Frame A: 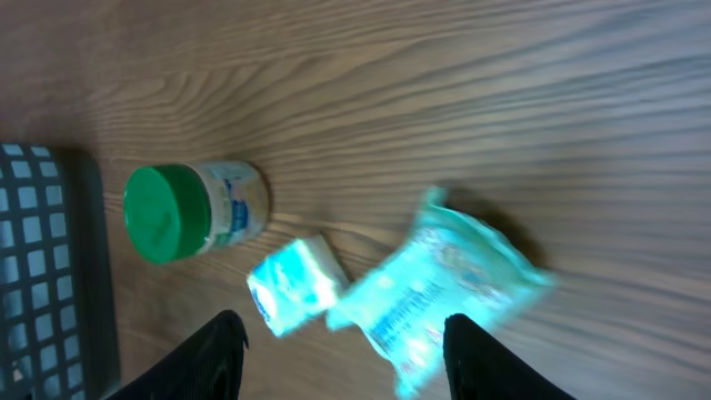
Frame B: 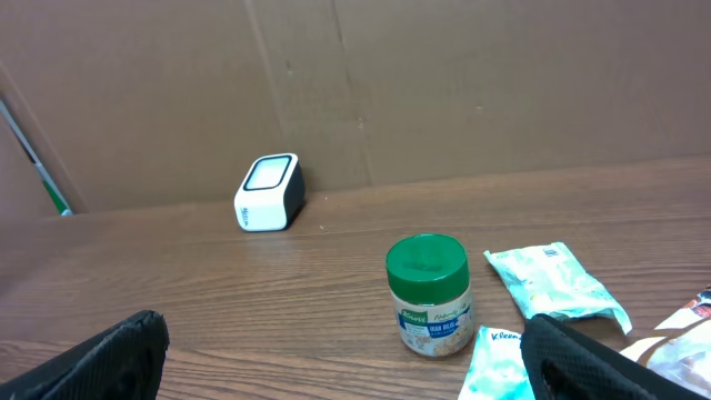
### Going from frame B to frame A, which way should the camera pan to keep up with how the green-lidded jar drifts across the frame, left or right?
Left.

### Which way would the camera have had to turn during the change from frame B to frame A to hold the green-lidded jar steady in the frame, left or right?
Left.

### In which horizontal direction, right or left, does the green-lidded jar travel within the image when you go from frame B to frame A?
Left.

